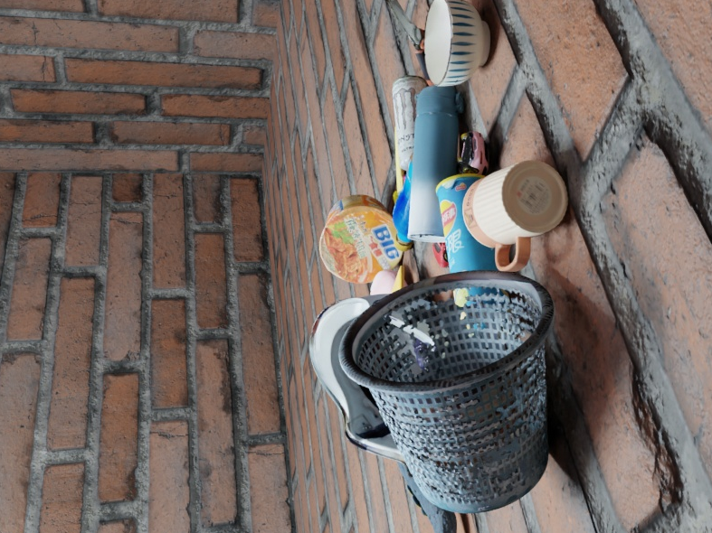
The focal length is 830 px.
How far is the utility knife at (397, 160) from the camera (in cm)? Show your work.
Edge pixels: (395, 130), (398, 195)
Physical size across the view ≈ 11.6 cm
Size in pixels = √((398 − 395)² + (195 − 130)²) = 65 px
Distance = focal length × physical size ÷ size in pixels = 830 × 11.6 ÷ 65 = 148.1 cm
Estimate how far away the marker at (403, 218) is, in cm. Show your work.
Edge pixels: (403, 187), (406, 249)
Physical size across the view ≈ 11.1 cm
Size in pixels = √((406 − 403)² + (249 − 187)²) = 62 px
Distance = focal length × physical size ÷ size in pixels = 830 × 11.1 ÷ 62 = 148.6 cm
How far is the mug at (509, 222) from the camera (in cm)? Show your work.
Edge pixels: (477, 242), (562, 177)
Physical size across the view ≈ 11.5 cm
Size in pixels = √((562 − 477)² + (242 − 177)²) = 107 px
Distance = focal length × physical size ÷ size in pixels = 830 × 11.5 ÷ 107 = 89.2 cm
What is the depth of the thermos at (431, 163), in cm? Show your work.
Edge pixels: (439, 86), (429, 242)
Physical size across the view ≈ 22.0 cm
Size in pixels = √((439 − 429)² + (242 − 86)²) = 156 px
Distance = focal length × physical size ÷ size in pixels = 830 × 22.0 ÷ 156 = 117.1 cm
